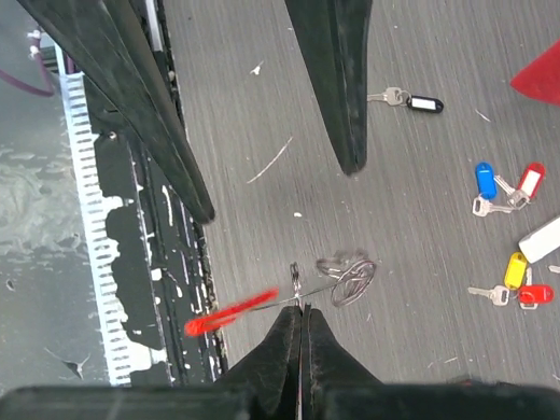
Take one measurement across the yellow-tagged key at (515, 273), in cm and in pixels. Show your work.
Real size ≈ 4.7 cm
Edge pixels: (510, 289), (522, 253)
Size in the image = √((522 − 510)² + (289 − 253)²) = 38 px
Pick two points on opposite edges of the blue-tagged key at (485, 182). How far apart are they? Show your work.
Real size ≈ 4.6 cm
Edge pixels: (482, 163), (489, 199)
Size in the image = √((489 − 482)² + (199 − 163)²) = 37 px
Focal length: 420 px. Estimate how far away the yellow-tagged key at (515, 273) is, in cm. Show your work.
Distance = focal length × real size / size in the image = 420 × 4.7 / 38 = 51.9 cm
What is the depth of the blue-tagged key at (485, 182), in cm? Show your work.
Distance = focal length × real size / size in the image = 420 × 4.6 / 37 = 52.2 cm
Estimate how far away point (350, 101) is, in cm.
11.8
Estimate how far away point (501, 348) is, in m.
0.517
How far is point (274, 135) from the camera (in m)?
0.519
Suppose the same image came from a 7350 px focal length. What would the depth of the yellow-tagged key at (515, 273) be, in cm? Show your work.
Distance = focal length × real size / size in the image = 7350 × 4.7 / 38 = 909.1 cm
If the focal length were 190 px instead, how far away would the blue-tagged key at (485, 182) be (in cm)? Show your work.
Distance = focal length × real size / size in the image = 190 × 4.6 / 37 = 23.6 cm
